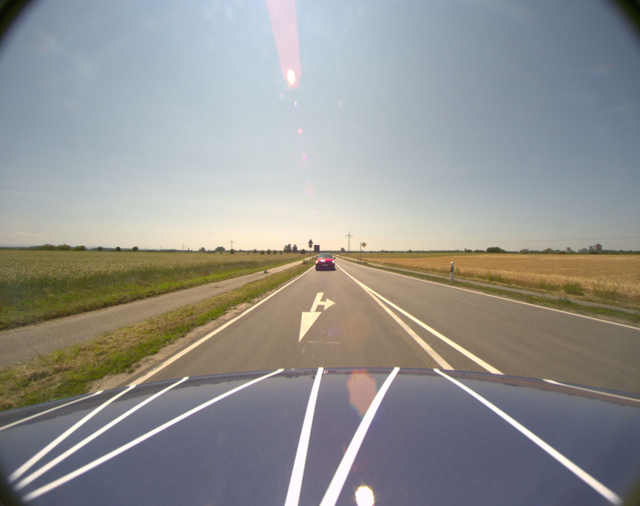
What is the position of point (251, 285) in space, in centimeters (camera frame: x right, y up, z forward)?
(-386, -167, 1242)

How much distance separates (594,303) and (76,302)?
20.7 meters

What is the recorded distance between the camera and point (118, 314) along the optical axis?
23.4 ft

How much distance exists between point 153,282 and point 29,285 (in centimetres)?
428

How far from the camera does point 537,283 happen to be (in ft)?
45.3

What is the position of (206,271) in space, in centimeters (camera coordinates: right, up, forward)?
(-838, -119, 1633)

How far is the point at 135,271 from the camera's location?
11.2m

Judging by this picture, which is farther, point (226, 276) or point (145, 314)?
point (226, 276)

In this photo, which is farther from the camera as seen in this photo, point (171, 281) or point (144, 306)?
point (171, 281)

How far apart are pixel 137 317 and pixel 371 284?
9255 millimetres

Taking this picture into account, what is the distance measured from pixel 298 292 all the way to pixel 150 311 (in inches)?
205

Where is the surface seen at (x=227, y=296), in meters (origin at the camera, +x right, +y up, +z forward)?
(-3.92, -1.70, 9.38)

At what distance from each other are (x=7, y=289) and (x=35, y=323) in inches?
97.1

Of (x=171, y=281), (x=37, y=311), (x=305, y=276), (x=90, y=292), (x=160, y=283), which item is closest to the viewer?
(x=37, y=311)

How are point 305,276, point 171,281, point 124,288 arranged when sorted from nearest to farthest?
point 124,288, point 171,281, point 305,276

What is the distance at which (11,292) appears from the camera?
6.86 m

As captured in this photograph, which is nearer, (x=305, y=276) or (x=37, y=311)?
(x=37, y=311)

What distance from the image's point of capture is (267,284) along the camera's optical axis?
12.1 meters

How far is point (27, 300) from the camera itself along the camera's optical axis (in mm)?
7077

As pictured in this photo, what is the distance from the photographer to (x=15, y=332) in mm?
5313

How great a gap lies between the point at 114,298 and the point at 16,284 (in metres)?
2.39

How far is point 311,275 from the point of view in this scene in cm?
1738

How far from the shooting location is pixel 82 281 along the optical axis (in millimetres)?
8788
